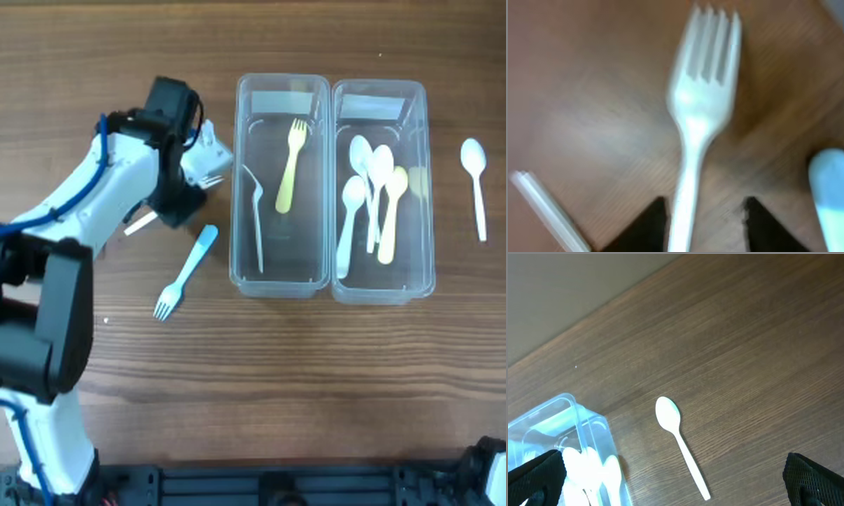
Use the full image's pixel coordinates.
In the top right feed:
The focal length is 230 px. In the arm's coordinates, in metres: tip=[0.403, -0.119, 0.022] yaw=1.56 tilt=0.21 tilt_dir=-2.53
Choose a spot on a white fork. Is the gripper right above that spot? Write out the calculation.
White fork: pixel (700, 98)
Spot straight below the gripper: (714, 170)
Error right in the image: about -0.004 m
Error up in the image: about 0.043 m
Image right, in the arm's axes = (cos(yaw), sin(yaw)) = (cos(1.56), sin(1.56)) = (0.011, 1.000)
Image up, in the arm's axes = (-sin(yaw), cos(yaw)) = (-1.000, 0.011)
Move = error right * image right + error up * image up = -0.004 * (0.011, 1.000) + 0.043 * (-1.000, 0.011) = (-0.043, -0.004) m
New position = tip + move = (0.403, -0.119) + (-0.043, -0.004) = (0.360, -0.123) m
Distance to move = sqrt((-0.043)^2 + (-0.004)^2) = 0.043 m
Lined up (within 0.02 m)? 0.043 >= 0.02, so no
